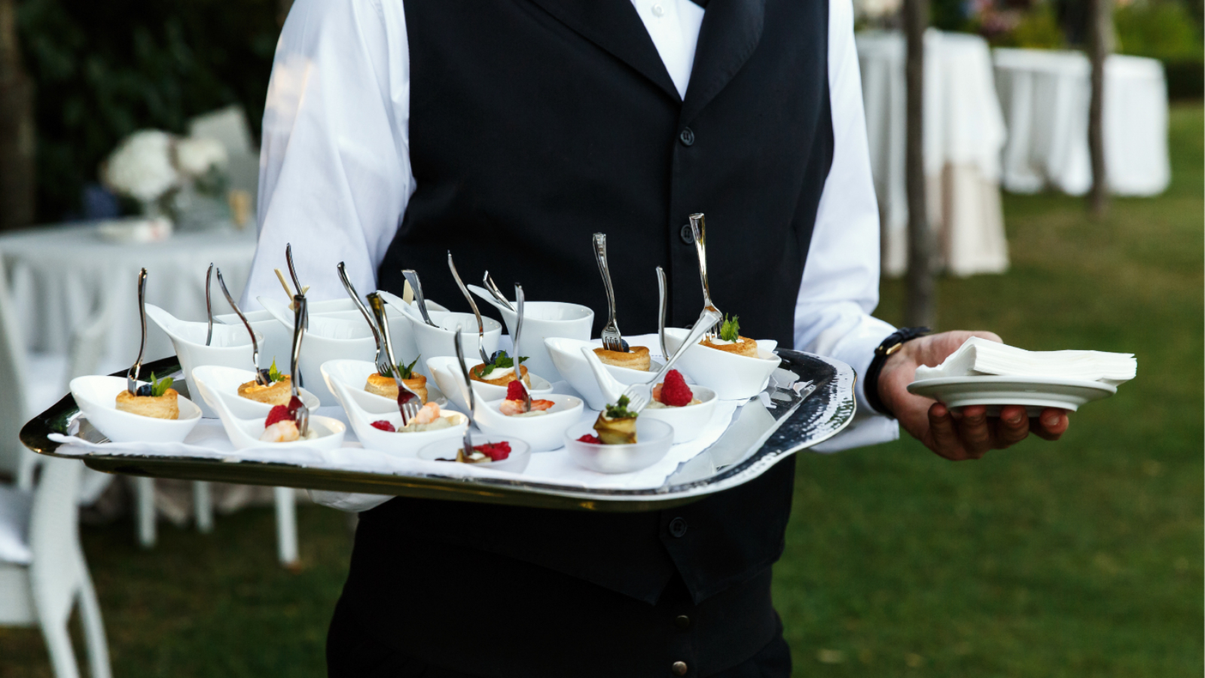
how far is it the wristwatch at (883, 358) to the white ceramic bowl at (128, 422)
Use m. about 0.649 m
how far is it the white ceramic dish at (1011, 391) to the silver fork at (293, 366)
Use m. about 0.522 m
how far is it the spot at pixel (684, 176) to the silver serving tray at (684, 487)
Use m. about 0.367 m
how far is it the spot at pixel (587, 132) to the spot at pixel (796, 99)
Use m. about 0.203 m
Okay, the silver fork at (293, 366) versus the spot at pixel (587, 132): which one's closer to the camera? the silver fork at (293, 366)
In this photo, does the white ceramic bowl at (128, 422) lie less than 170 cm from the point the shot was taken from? yes
